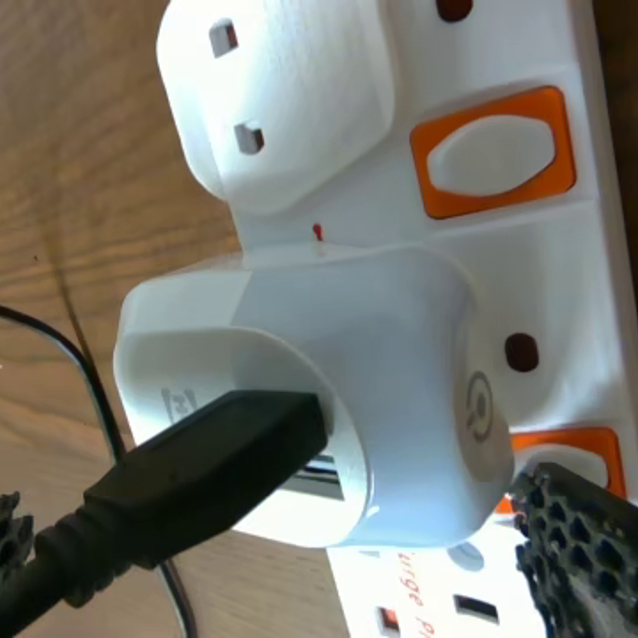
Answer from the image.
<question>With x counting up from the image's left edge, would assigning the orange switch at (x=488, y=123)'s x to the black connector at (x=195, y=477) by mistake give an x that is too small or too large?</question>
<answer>too large</answer>
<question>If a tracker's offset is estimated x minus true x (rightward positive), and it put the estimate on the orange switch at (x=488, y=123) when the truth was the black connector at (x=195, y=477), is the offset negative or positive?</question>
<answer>positive</answer>
